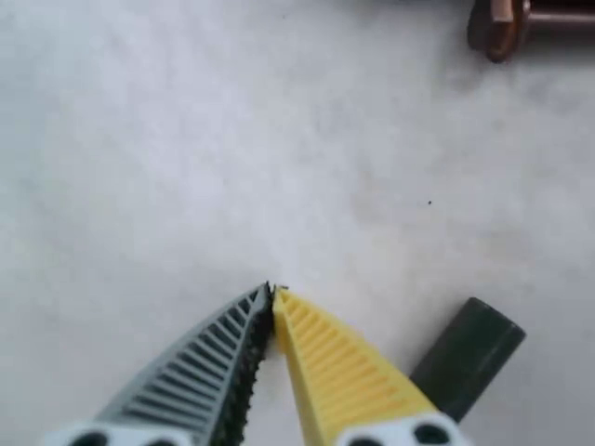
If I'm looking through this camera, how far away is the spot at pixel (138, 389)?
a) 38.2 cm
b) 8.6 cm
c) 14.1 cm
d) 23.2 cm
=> b
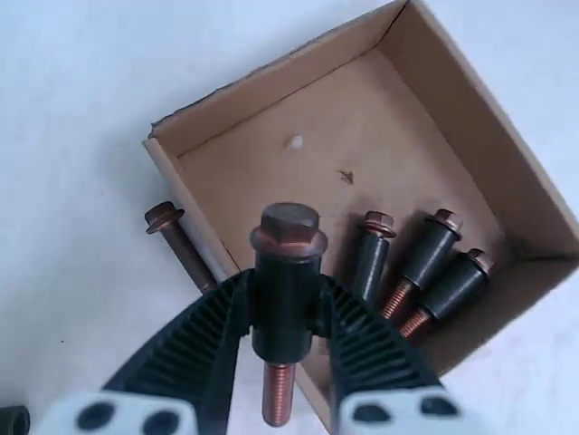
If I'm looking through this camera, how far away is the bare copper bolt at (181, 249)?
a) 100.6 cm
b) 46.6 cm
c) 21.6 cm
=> c
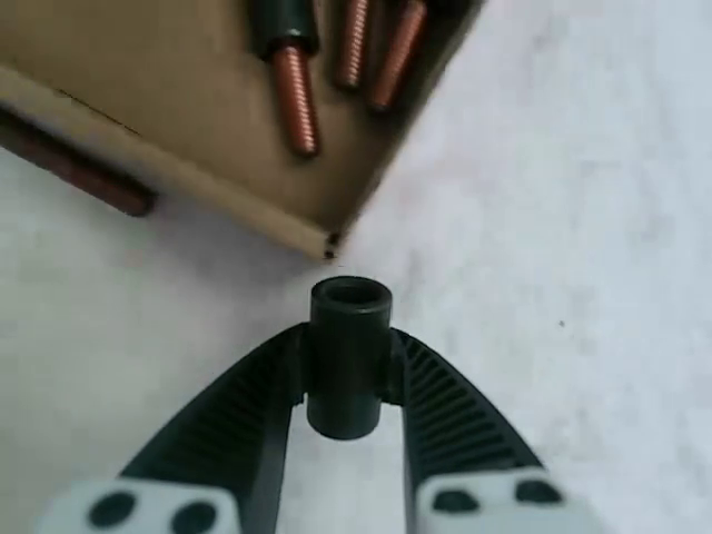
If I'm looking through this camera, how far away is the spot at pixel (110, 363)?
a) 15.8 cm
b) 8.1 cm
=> a
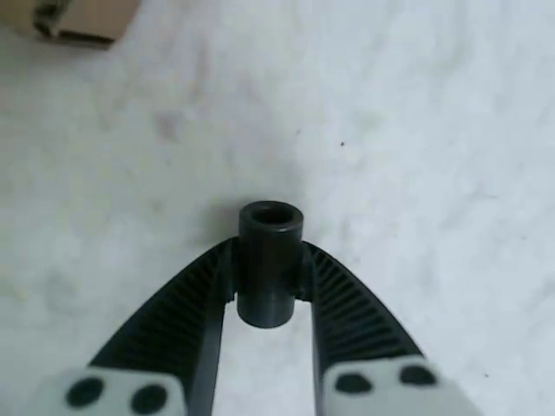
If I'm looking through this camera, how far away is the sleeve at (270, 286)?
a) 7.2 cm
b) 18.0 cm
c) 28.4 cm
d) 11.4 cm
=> d
